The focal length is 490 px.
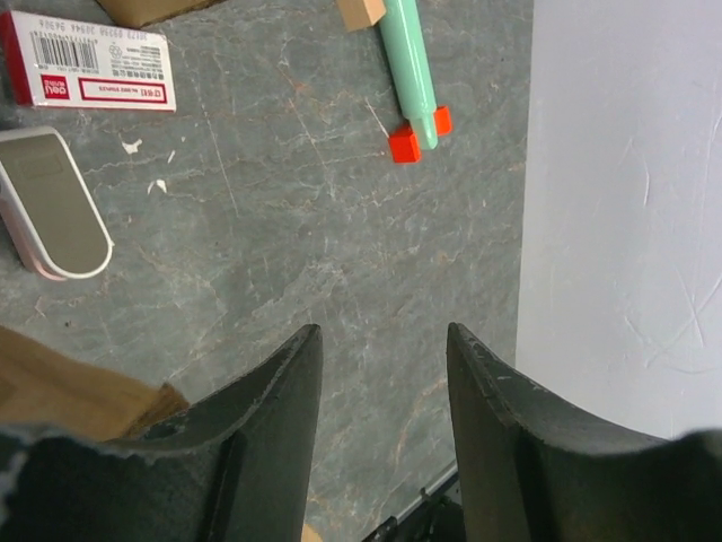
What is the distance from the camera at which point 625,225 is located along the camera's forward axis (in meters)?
0.68

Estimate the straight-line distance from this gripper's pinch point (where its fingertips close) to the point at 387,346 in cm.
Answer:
33.1

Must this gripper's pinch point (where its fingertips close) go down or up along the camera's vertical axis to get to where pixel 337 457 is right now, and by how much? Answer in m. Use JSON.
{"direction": "down", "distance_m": 0.145}

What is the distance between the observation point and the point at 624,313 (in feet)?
2.27

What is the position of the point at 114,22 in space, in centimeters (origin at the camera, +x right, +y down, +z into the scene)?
(-12.3, -12.4, 25.0)

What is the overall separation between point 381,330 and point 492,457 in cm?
38.3

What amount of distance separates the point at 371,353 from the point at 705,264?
491 millimetres

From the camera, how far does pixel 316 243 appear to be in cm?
38.2

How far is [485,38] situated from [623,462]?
2.064 feet

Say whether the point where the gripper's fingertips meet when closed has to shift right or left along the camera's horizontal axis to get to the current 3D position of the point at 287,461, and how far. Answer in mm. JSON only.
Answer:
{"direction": "left", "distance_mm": 21}

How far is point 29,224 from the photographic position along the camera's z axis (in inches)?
7.88

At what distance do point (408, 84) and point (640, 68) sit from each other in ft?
1.40

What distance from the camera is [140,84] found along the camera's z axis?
0.25m

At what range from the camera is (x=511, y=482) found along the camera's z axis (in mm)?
68

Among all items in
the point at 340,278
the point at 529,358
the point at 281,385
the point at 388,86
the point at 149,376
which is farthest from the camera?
the point at 529,358

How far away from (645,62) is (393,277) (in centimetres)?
49.3

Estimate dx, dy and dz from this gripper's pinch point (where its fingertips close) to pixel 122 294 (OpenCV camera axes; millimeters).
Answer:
(-134, -7, 119)

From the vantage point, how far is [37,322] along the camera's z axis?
0.24m

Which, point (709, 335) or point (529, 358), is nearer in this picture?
point (709, 335)

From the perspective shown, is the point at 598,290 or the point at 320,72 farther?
the point at 598,290

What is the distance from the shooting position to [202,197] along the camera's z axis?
301 mm

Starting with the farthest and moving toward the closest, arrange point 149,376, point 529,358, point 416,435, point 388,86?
point 529,358, point 416,435, point 388,86, point 149,376

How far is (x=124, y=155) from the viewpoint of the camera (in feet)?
0.86

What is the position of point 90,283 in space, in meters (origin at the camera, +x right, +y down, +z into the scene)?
(-0.137, 0.007, 0.255)

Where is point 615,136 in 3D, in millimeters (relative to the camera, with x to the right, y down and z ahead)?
(364, -193, 674)

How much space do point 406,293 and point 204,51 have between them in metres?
0.29

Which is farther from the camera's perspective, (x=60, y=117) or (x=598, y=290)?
(x=598, y=290)
